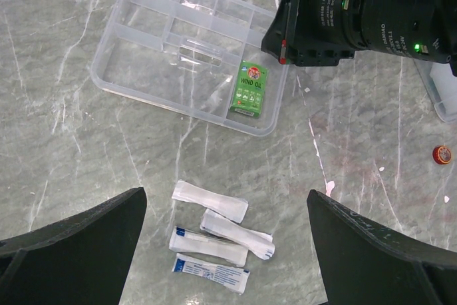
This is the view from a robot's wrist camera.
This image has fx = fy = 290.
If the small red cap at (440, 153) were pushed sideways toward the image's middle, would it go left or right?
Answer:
Left.
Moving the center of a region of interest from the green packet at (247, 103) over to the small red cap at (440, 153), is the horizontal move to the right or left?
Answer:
Right.
